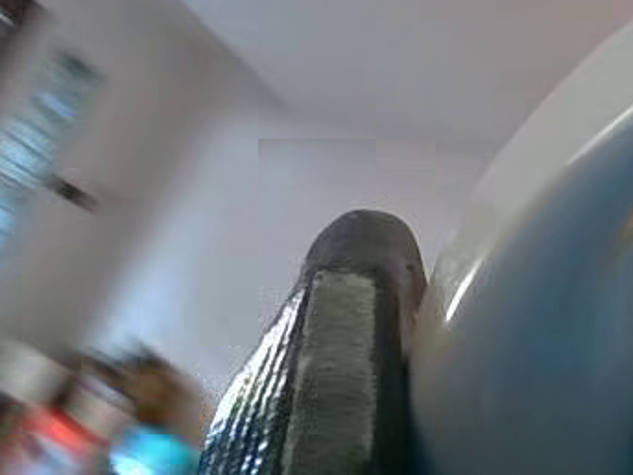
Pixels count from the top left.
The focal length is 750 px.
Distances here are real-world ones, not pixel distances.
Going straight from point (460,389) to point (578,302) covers 1 cm.
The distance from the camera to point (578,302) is 6 cm.
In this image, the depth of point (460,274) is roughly 6 cm.
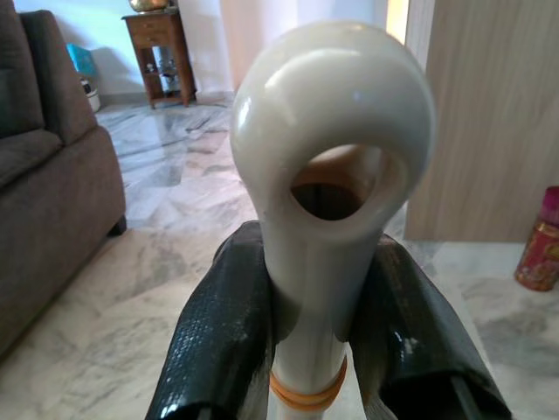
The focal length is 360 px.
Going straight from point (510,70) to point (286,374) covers 106 cm.
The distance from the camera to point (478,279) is 108 cm.
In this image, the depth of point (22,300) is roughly 95 cm.
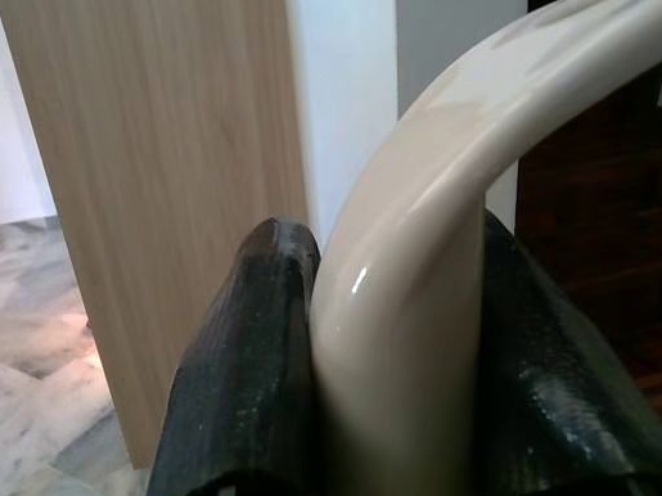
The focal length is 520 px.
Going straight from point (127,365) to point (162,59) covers 57 cm.
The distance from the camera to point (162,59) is 81 cm.
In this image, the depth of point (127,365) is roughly 100 cm.
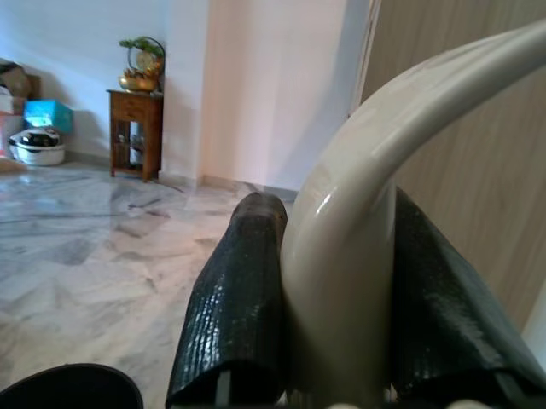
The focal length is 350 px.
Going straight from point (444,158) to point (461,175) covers 5 cm.
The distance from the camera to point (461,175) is 67 cm.
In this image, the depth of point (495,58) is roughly 8 cm.
